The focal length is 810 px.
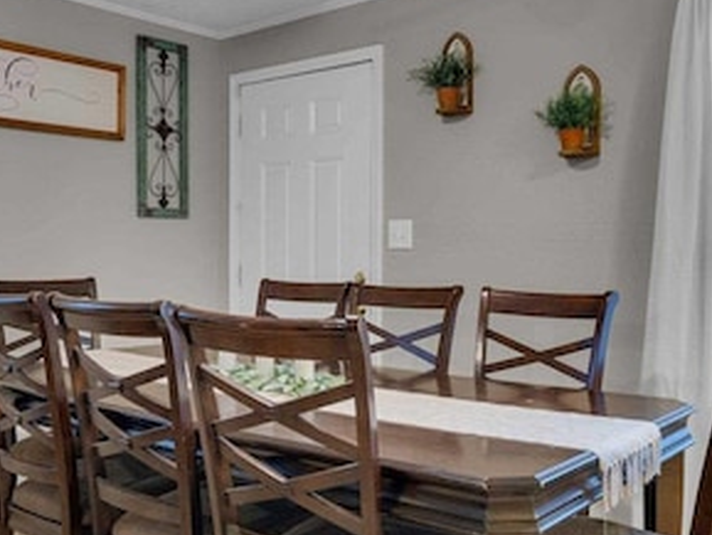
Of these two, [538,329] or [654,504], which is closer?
[654,504]

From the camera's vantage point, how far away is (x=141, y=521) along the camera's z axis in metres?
2.01

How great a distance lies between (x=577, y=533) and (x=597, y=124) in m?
1.65

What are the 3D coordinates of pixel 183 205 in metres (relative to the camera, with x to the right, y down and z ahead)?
(-0.87, -0.32, 4.23)

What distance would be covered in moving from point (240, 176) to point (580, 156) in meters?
1.97

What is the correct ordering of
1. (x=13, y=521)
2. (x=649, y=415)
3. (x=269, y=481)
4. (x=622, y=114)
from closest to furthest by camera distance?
(x=269, y=481)
(x=649, y=415)
(x=13, y=521)
(x=622, y=114)

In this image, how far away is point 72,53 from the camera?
3798mm

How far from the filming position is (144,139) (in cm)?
406

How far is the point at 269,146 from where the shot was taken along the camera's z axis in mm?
4198

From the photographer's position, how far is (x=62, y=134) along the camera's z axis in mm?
3758

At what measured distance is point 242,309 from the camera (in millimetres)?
4438

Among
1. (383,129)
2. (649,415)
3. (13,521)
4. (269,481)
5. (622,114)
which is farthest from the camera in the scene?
(383,129)

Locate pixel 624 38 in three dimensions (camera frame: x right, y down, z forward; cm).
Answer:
(99, -84, 289)

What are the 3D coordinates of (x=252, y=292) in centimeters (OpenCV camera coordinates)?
(-53, 13, 434)

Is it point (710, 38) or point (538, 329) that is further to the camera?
point (538, 329)

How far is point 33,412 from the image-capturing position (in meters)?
2.30

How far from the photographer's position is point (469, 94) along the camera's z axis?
334cm

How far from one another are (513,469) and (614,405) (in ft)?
2.19

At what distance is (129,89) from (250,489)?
2.89m

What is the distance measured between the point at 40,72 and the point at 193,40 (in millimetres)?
879

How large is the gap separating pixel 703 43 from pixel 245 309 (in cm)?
271

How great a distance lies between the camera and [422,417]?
1.88 meters

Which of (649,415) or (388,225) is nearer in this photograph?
(649,415)
